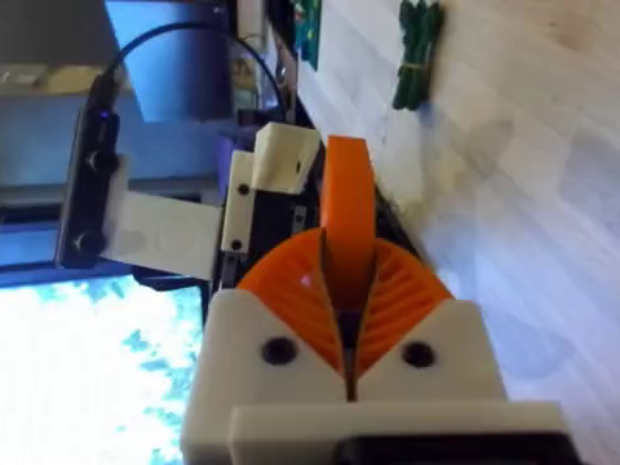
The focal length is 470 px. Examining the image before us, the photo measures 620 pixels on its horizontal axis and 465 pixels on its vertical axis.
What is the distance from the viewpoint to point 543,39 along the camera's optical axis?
0.888 feet

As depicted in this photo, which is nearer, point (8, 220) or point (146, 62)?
point (146, 62)

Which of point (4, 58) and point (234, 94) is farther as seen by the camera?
point (4, 58)

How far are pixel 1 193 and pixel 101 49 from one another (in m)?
1.589

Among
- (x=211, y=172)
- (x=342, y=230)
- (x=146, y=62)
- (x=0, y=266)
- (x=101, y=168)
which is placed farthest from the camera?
(x=211, y=172)

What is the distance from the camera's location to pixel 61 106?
3610mm

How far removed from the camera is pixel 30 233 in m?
4.065

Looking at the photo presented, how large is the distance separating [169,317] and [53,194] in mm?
1471

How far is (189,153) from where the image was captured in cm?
426.2

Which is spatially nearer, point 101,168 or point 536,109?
point 536,109

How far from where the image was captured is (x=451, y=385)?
106 millimetres

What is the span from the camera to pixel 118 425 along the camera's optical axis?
348.0 centimetres

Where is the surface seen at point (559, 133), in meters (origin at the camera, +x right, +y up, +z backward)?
(0.145, 0.057, -0.264)

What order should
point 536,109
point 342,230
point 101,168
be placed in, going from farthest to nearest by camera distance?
point 101,168
point 536,109
point 342,230

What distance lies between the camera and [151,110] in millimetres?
2061

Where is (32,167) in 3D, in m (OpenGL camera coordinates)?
(-2.235, 0.531, -3.978)

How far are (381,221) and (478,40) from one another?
0.235 metres

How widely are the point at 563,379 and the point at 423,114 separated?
25.7 centimetres

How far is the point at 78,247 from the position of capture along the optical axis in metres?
0.373

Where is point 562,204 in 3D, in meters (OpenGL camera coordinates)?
(0.149, 0.016, -0.269)

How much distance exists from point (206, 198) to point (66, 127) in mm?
1234

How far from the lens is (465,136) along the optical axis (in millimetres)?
367

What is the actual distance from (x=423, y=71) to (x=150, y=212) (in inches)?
10.21
